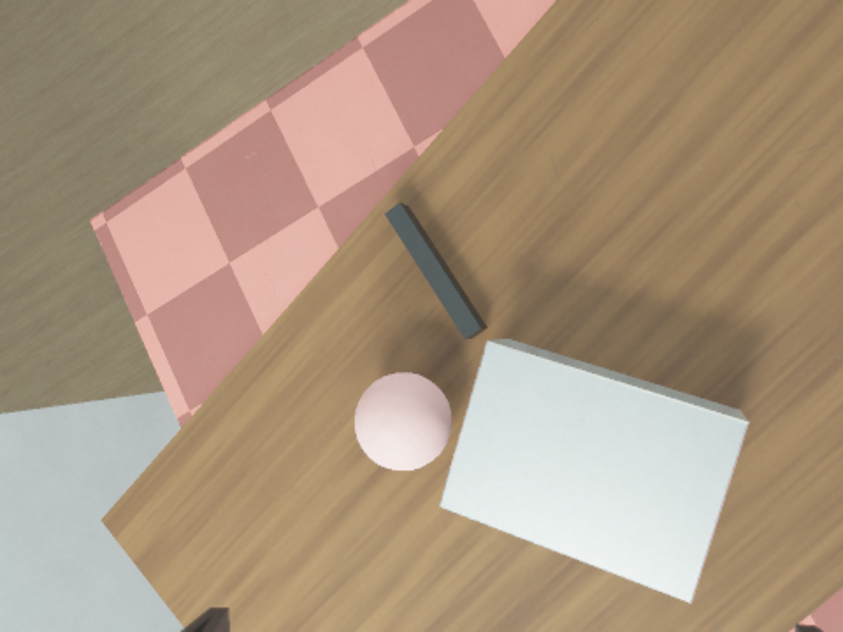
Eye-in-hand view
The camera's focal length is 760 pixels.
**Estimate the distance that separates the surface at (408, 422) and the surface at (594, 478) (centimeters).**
7.8

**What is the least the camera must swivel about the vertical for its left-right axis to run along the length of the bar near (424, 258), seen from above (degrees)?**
56

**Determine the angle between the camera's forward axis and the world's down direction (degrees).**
19

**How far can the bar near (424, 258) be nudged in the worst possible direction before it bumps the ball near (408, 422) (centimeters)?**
2.4

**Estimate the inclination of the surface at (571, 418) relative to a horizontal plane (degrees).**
0

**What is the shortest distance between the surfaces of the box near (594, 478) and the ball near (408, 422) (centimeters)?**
0.9

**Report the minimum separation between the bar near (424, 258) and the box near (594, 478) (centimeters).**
1.0

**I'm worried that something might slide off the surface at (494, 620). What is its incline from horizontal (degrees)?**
0

